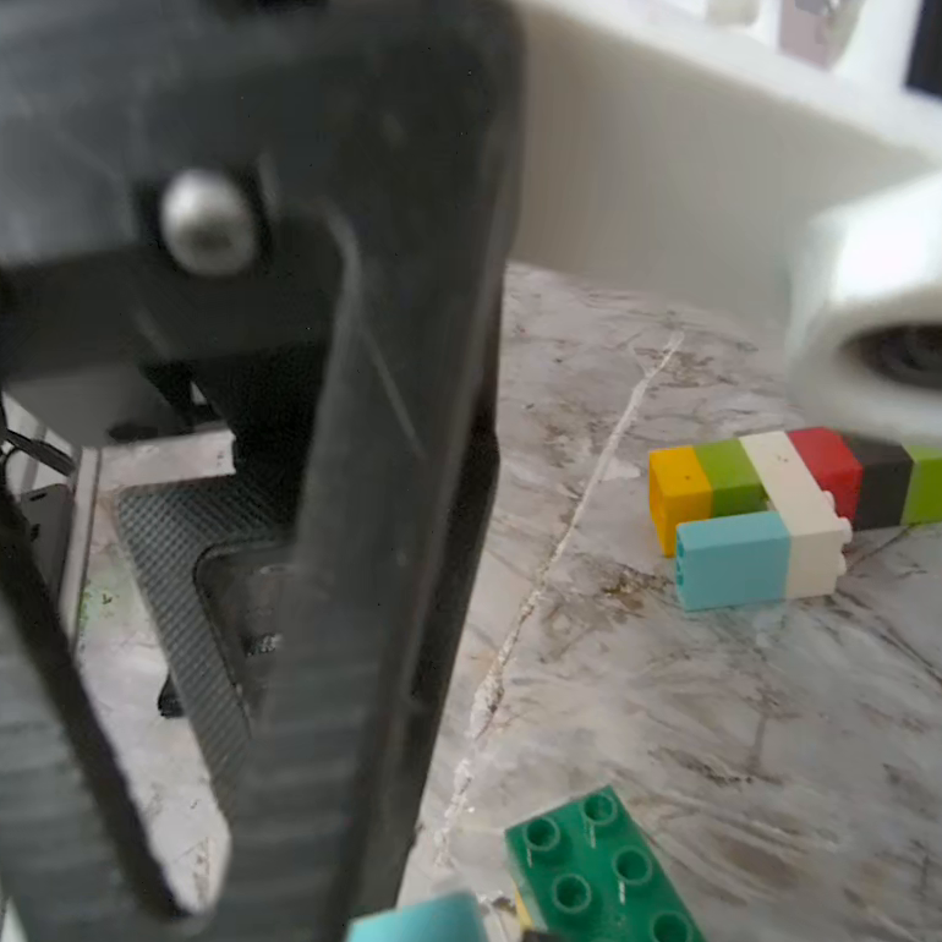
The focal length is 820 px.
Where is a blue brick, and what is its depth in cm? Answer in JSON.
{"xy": [730, 552], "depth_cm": 31.5}
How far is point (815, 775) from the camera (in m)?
0.27
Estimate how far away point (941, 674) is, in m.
0.29
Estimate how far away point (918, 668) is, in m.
0.29
